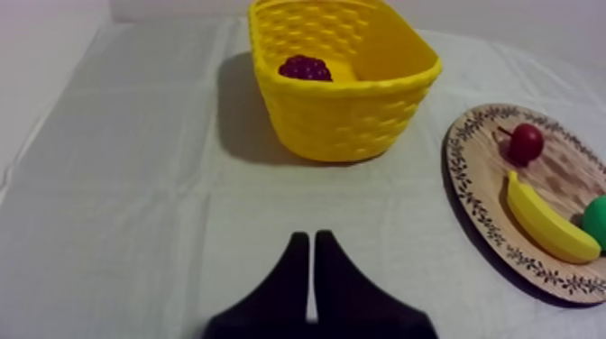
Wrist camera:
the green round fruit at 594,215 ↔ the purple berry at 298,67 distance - 40.6 centimetres
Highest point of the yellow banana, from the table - 3.8 centimetres
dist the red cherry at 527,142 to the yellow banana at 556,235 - 13.6 centimetres
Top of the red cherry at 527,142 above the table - 4.6 centimetres
